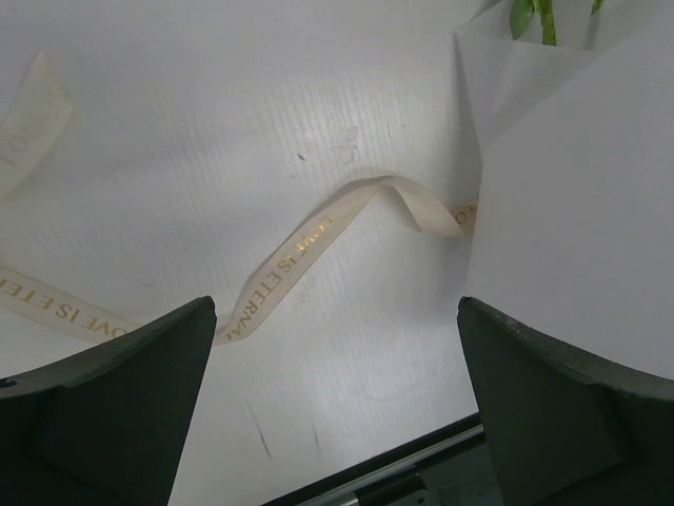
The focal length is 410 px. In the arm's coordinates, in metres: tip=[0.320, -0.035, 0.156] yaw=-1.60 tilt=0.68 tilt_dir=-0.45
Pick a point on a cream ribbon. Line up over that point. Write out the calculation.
Cream ribbon: at (28, 297)
Spot straight below the gripper: (272, 231)
Error right in the picture ≈ -0.147 m
Error up in the picture ≈ -0.031 m
Picture right, in the arm's axes = (cos(yaw), sin(yaw)) = (cos(-1.60), sin(-1.60)) = (-0.029, -1.000)
Picture up, in the arm's axes = (-sin(yaw), cos(yaw)) = (1.000, -0.029)
Move = error right * picture right + error up * picture up = -0.147 * (-0.029, -1.000) + (-0.031) * (1.000, -0.029) = (-0.027, 0.148) m
New position = tip + move = (0.320, -0.035) + (-0.027, 0.148) = (0.293, 0.113) m
Distance to move = sqrt((-0.027)^2 + 0.148^2) = 0.150 m
Already lined up (within 0.02 m)? 0.150 >= 0.02, so no
